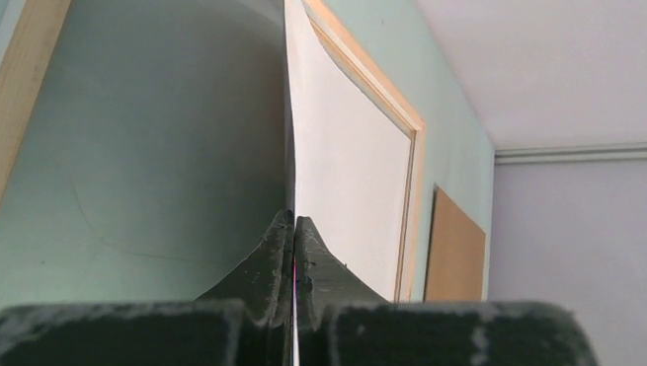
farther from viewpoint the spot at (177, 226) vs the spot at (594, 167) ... The spot at (594, 167).
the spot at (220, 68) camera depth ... 27 cm.
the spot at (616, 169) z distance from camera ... 90 cm.
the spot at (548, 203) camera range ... 94 cm.
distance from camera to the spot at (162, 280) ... 23 cm.
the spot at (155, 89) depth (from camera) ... 23 cm.
